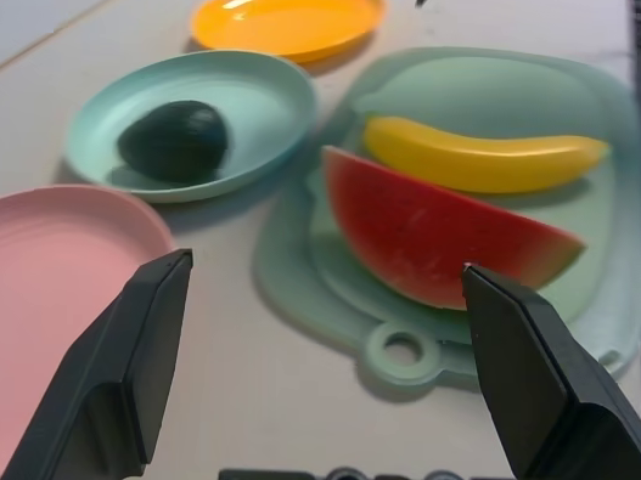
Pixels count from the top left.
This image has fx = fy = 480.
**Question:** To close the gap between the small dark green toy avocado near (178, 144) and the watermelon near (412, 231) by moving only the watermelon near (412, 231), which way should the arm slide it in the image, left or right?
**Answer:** Left.

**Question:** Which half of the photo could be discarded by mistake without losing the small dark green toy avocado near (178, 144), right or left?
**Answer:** Right.

